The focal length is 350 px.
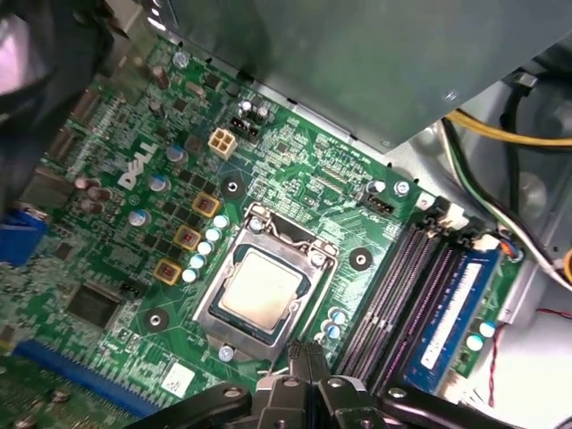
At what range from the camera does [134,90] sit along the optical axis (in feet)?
0.569

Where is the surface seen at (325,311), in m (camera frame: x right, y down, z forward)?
(0.020, 0.047, 0.179)

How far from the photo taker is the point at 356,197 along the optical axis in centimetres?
18.6

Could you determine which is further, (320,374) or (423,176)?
(423,176)

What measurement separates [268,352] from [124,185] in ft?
0.357

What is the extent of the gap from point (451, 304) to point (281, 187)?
0.329 ft

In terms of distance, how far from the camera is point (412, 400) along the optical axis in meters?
0.098

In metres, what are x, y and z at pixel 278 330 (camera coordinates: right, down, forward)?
(-0.004, 0.054, 0.172)

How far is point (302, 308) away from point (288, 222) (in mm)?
43

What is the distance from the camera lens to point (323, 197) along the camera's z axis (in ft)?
0.603

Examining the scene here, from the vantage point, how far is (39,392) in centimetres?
13.8

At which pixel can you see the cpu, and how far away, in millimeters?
[259,295], 172 millimeters

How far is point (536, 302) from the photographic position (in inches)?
7.69

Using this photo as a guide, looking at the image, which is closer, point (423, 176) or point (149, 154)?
point (149, 154)

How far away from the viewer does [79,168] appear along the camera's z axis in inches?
6.81

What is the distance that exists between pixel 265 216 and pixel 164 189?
5.1cm

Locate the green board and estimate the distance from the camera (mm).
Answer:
(116,269), 171 mm

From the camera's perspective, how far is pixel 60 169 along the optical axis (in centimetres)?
17.2

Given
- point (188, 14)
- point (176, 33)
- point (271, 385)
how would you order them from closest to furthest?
point (271, 385), point (188, 14), point (176, 33)
